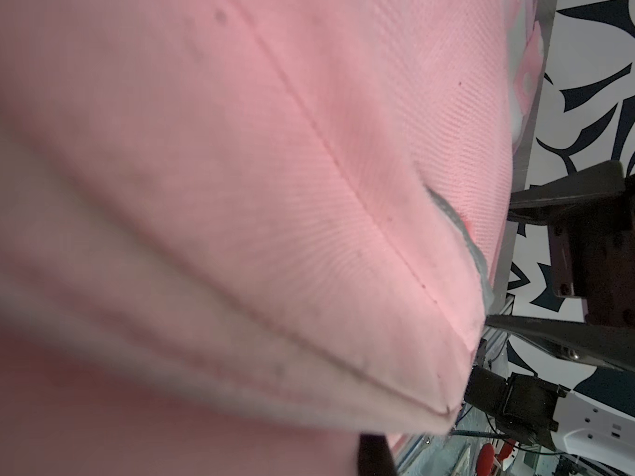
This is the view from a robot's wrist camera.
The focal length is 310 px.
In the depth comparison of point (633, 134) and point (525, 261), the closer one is point (633, 134).
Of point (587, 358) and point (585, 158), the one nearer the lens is point (587, 358).
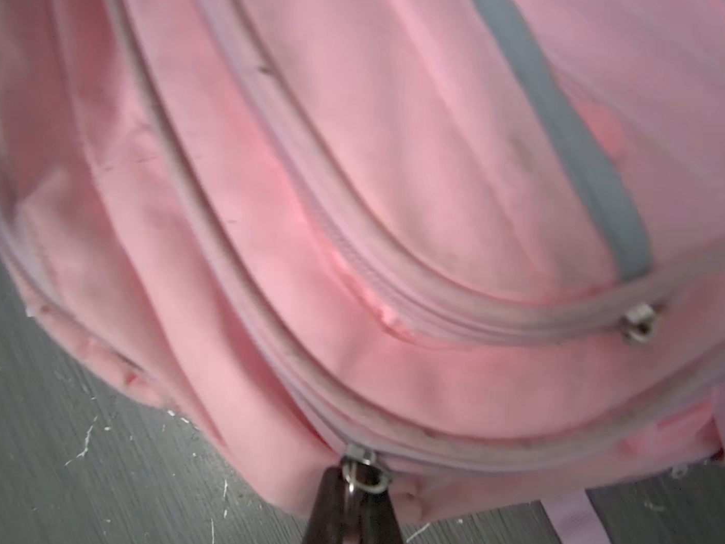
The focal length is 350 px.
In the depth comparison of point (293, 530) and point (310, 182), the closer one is point (310, 182).
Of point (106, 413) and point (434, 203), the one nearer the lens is point (434, 203).
